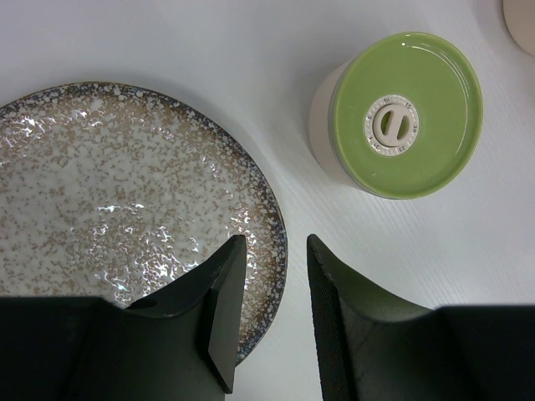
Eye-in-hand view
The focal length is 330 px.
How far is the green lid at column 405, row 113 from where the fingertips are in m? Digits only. 0.15
